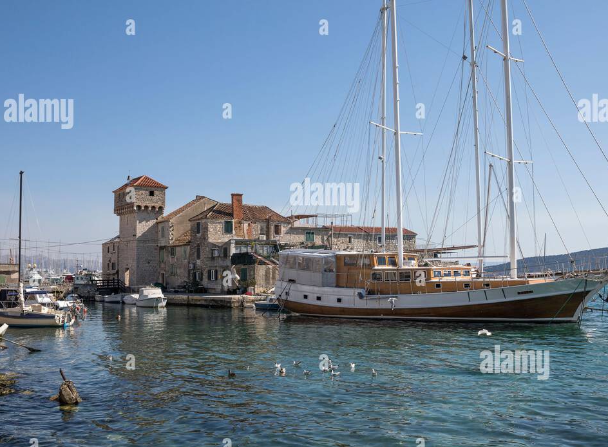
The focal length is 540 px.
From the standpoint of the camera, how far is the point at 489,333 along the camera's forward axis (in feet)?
96.2

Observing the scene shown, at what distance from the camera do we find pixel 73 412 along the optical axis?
15642mm

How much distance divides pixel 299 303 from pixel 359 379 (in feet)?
80.8

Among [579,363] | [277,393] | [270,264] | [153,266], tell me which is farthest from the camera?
[153,266]

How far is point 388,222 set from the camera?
42.7 metres

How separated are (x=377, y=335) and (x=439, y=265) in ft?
42.8

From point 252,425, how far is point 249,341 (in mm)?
16440

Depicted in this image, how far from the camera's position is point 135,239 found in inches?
2716

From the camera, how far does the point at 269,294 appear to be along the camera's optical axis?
173 feet

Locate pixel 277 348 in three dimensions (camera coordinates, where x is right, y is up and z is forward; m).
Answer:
(-1.31, -6.32, 27.39)

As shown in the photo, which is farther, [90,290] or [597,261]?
[90,290]

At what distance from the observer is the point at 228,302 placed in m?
52.0

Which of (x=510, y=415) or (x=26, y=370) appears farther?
(x=26, y=370)

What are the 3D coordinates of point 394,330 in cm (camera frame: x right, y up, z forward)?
(558, -661, 3300)

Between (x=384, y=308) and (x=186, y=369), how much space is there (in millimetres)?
19447

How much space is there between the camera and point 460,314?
35.6 metres

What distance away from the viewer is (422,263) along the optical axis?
42778mm

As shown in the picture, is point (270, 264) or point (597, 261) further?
point (270, 264)

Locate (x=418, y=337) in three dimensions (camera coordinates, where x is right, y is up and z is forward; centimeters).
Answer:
(630, -630, 2947)

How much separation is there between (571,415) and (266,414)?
8.14 metres

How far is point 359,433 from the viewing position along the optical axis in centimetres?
1290

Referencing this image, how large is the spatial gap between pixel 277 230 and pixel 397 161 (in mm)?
27700

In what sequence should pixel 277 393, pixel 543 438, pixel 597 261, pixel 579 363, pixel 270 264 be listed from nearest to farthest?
pixel 543 438
pixel 277 393
pixel 579 363
pixel 597 261
pixel 270 264
